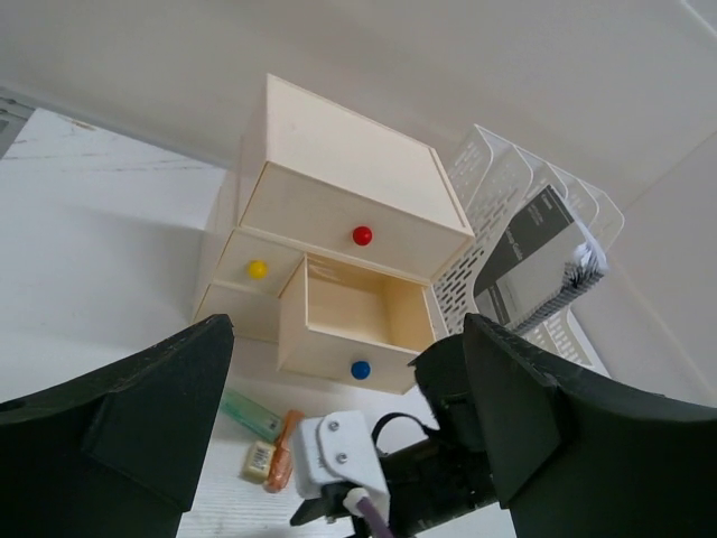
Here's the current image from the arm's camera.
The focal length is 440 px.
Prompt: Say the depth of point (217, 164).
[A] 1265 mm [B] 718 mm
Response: B

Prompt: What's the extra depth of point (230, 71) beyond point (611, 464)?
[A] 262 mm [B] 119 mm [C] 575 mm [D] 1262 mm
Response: C

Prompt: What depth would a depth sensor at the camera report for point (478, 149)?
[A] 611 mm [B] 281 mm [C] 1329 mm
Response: A

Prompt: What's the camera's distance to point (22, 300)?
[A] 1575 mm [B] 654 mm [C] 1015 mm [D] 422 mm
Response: D

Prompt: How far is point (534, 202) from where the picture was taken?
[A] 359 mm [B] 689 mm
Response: B

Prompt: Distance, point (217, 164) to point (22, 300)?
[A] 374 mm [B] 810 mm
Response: A

